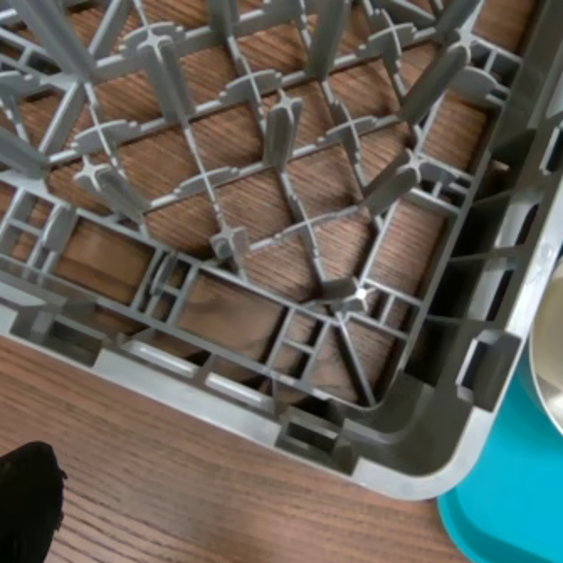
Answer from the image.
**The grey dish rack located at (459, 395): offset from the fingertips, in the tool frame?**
5.3 centimeters to the right; 6.1 centimeters down; 10.0 centimeters forward

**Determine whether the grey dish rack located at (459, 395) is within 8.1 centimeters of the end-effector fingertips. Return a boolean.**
false

